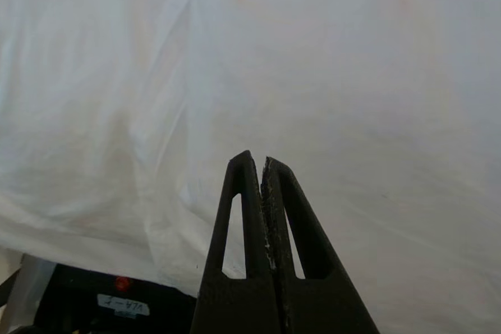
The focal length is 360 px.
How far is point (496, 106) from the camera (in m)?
0.15
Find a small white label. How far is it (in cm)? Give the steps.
Pixel: (132, 308)
Edges: (97, 302), (149, 312)
Size in the image = √((149 − 97)² + (312 − 302)²) = 53 px
Physical size ≈ 10.2 cm
Distance from the camera = focal length × physical size ÷ size in the image = 360 × 10.2 ÷ 53 = 69.3 cm
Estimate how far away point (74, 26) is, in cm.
25.4
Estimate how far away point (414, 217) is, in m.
0.18
